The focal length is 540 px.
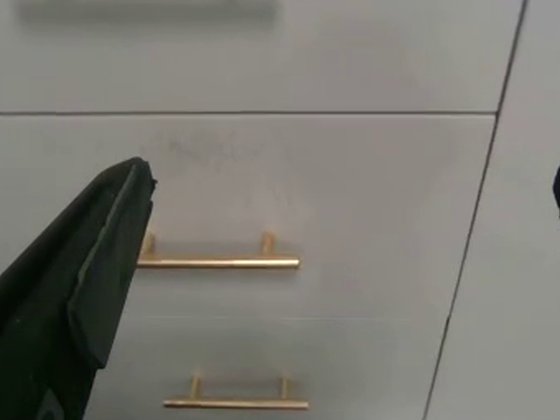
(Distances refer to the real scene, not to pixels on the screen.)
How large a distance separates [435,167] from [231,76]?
159 millimetres

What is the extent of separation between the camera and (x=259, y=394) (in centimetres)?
64.9

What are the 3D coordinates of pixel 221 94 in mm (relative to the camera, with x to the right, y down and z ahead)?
(-38, -77, 361)

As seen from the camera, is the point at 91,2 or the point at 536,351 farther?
the point at 536,351

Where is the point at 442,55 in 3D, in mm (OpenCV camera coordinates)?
(103, -98, 331)

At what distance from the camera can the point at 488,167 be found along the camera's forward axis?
0.383m

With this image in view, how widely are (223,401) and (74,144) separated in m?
0.343

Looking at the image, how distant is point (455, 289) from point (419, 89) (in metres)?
0.216

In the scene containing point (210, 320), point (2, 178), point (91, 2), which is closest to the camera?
point (91, 2)

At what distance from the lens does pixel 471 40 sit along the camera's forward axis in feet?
1.055

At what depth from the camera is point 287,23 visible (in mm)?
326

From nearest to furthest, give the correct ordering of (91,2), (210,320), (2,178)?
(91,2) < (2,178) < (210,320)

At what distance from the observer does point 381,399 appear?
25.63 inches

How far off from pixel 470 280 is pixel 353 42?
0.824 ft

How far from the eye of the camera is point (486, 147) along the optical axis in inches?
14.63

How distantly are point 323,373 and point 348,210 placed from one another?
0.846 feet

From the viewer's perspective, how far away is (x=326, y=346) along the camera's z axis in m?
0.564

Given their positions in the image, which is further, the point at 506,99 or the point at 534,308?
the point at 534,308

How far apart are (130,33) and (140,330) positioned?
1.089 ft

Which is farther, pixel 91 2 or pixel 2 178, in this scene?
pixel 2 178

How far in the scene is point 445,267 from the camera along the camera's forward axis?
46.2 centimetres

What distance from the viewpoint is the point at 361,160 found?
388 mm

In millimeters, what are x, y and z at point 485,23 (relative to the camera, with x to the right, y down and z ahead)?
(125, -113, 313)
